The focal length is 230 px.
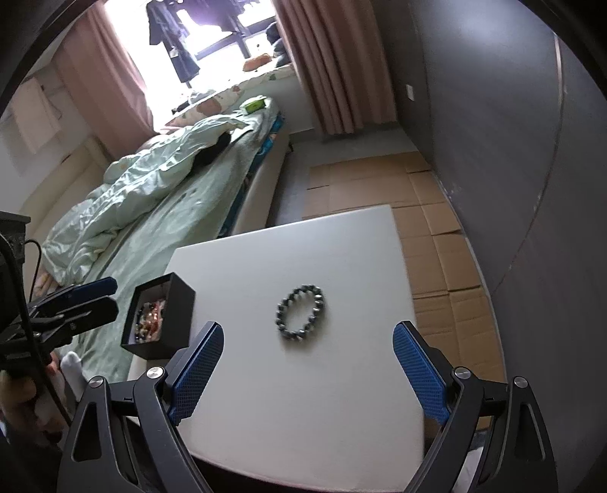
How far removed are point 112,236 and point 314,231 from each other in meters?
0.88

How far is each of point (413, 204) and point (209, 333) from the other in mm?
987

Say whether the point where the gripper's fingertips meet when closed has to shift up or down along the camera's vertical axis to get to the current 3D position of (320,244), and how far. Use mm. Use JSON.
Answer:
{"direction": "up", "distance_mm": 59}

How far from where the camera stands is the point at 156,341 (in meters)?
0.24

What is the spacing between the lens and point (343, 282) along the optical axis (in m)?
0.27

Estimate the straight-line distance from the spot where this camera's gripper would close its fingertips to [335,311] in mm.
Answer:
130

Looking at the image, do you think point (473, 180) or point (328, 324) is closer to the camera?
point (328, 324)

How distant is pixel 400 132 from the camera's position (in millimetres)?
1342

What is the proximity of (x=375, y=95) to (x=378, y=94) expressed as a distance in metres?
0.03

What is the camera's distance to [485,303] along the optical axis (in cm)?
56.0

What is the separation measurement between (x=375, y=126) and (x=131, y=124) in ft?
6.61

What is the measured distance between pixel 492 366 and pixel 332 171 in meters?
1.19

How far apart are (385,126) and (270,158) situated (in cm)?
93.6

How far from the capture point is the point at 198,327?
0.30 metres

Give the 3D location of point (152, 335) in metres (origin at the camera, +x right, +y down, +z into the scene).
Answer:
(-0.217, 0.104, 0.265)

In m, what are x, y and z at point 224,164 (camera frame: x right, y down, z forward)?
(-0.284, -0.332, 0.721)

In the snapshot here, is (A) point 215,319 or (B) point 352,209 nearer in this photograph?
(A) point 215,319

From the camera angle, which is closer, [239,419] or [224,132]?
[239,419]

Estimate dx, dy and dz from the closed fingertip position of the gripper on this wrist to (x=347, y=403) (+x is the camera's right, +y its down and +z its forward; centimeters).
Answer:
(3.7, 9.6, 5.8)

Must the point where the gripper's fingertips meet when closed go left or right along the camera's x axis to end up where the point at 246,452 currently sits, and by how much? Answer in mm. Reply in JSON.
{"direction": "left", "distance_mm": 64}

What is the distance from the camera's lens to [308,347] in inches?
9.38

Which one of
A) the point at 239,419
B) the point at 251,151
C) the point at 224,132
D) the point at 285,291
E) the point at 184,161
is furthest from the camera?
the point at 251,151

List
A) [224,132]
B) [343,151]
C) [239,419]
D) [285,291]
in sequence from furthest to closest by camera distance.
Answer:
[343,151], [224,132], [285,291], [239,419]

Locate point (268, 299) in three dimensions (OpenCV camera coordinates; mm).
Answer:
(-49, 49, 296)

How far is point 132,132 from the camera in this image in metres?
1.38

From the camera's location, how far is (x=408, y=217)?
34.25 inches

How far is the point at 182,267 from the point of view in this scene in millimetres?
400
